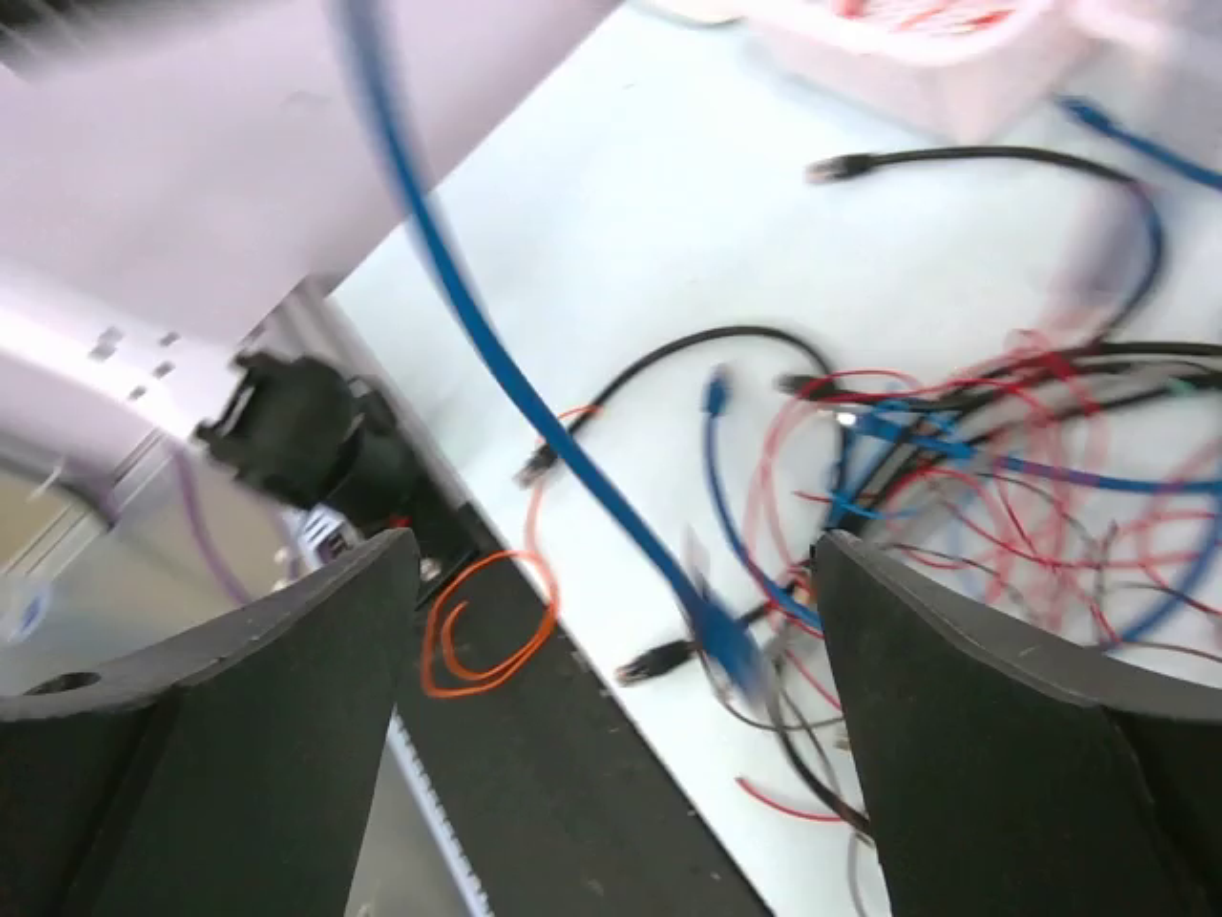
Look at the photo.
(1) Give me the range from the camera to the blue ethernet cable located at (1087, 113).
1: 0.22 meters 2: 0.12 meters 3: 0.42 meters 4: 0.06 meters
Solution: 3: 0.42 meters
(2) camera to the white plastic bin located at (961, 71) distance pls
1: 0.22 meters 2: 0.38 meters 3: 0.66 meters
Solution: 2: 0.38 meters
